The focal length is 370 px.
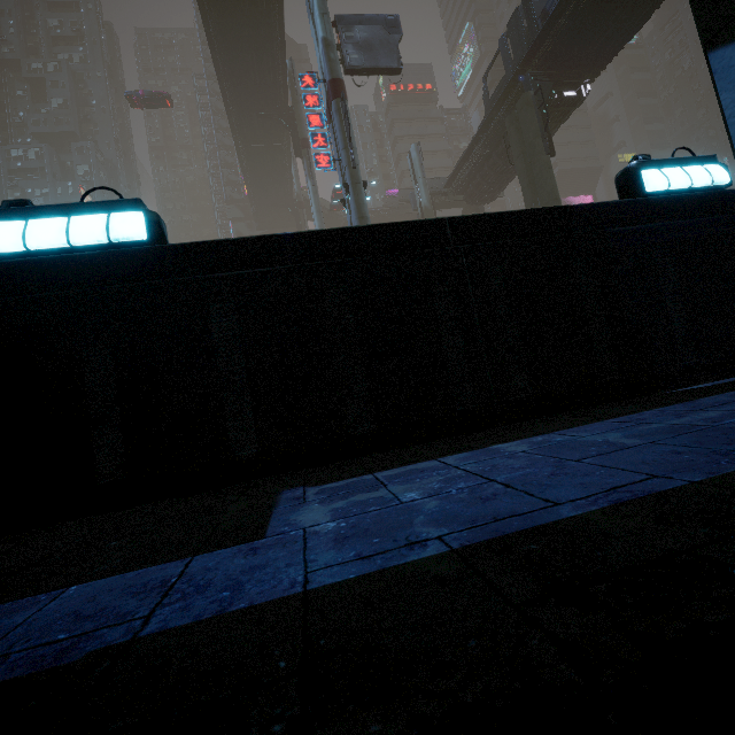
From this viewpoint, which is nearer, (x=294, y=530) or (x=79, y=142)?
(x=294, y=530)

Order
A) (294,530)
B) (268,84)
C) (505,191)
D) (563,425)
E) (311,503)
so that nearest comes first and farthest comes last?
(294,530) < (311,503) < (563,425) < (268,84) < (505,191)

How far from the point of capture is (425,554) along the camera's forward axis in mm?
1039

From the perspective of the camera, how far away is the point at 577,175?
64875 mm

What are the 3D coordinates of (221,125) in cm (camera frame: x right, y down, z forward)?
(-2306, -3807, 5788)

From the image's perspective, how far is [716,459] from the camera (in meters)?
1.36

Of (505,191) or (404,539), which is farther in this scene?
(505,191)

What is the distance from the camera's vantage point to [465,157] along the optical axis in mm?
29359

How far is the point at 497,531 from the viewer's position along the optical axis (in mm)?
1101

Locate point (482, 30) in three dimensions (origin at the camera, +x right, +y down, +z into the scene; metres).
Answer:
(22.44, -65.52, 71.44)

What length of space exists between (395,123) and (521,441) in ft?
236

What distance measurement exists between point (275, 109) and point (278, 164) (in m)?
8.38

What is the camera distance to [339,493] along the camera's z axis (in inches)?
76.4

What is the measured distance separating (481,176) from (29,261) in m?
32.9

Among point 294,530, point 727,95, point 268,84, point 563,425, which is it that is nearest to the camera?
point 294,530

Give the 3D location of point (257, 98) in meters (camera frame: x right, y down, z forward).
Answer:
(-9.98, -24.50, 33.44)

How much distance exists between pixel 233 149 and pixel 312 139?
51.0 m

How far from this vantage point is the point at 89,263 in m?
2.89

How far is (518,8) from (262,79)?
20989mm

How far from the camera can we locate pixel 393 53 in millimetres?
20312

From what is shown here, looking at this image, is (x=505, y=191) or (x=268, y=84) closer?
(x=268, y=84)

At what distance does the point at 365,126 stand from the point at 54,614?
240 feet

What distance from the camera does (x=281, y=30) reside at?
94.2ft
